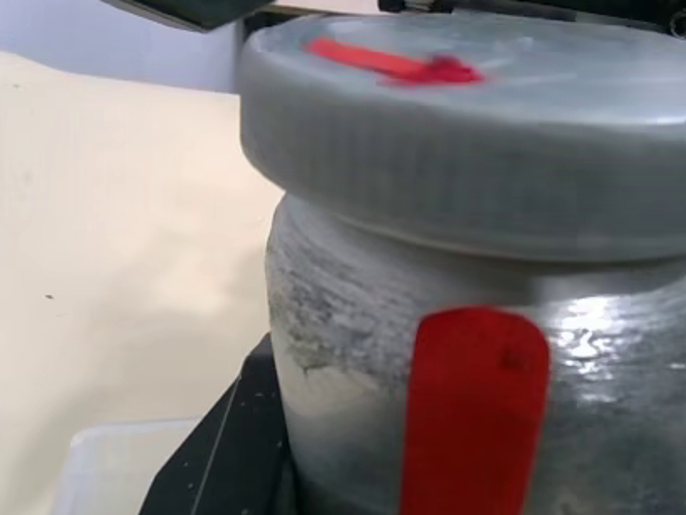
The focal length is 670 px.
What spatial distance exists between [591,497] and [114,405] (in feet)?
0.92

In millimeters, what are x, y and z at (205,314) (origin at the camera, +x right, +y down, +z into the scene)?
(-74, 32, 370)

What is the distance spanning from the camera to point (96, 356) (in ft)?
1.10

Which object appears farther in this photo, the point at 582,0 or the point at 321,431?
the point at 582,0

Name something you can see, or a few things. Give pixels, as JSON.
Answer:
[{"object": "jar", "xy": [507, 495]}, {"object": "lid", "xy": [524, 126]}]

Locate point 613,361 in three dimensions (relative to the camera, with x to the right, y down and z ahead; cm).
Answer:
(2.2, 0.9, 5.2)

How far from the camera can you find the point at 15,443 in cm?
28.1

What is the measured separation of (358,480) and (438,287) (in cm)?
1.9

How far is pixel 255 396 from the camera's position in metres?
0.07

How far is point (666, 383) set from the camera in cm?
5.3

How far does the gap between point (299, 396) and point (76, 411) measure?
26.9 centimetres

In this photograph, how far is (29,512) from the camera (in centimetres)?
24.8

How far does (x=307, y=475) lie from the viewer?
0.204ft

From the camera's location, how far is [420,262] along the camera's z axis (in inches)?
2.15

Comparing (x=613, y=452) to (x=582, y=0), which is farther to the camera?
(x=582, y=0)

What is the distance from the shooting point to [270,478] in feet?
0.20

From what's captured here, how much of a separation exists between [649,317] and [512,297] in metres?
0.01
